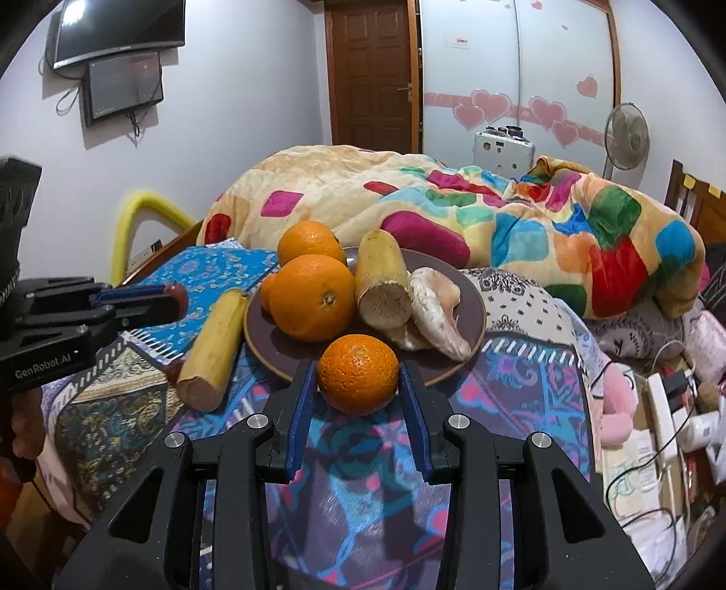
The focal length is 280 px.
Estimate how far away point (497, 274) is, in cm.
26.6
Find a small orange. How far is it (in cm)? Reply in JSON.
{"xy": [358, 374], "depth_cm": 11.1}
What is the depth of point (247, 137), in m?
1.545
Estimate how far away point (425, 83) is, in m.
1.458
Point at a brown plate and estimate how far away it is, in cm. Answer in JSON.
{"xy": [472, 312], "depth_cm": 20.7}
